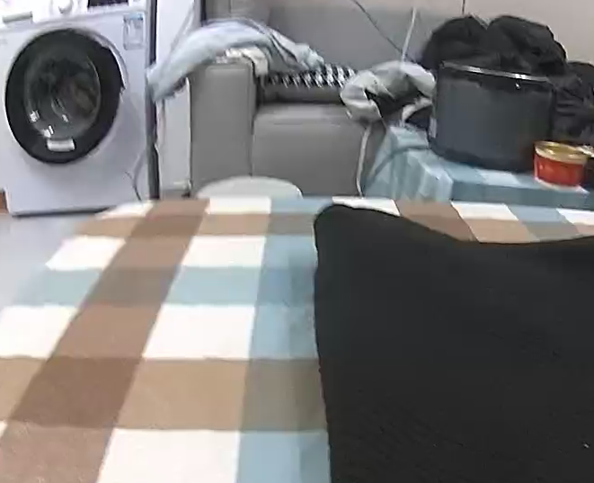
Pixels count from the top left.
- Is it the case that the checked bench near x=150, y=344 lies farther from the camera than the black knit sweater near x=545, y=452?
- yep
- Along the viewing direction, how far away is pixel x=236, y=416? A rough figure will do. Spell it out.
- two hundred seventy-seven millimetres
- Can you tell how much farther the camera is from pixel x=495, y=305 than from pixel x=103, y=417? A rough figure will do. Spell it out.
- seventy-three millimetres
